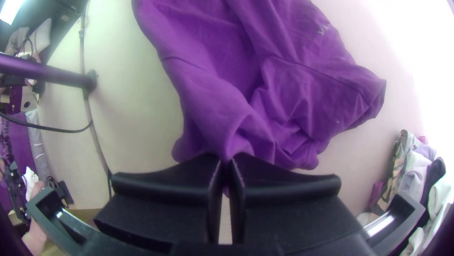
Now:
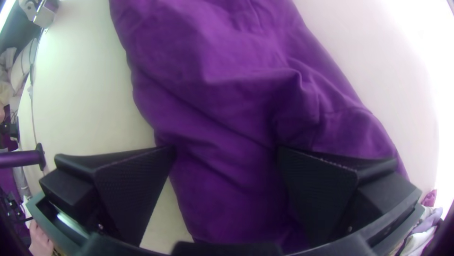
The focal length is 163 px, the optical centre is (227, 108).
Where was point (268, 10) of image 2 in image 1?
out of view
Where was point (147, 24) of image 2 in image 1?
out of view
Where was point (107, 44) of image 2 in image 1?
out of view
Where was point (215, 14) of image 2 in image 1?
out of view
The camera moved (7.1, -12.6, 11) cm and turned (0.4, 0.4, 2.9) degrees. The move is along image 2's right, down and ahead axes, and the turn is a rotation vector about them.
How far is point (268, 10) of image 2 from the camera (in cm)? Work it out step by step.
In image 1: out of view, so can't triangulate
Estimated depth ~ 9.5 cm
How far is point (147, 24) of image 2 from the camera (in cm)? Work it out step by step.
In image 1: out of view, so can't triangulate
Estimated depth ~ 9.2 cm
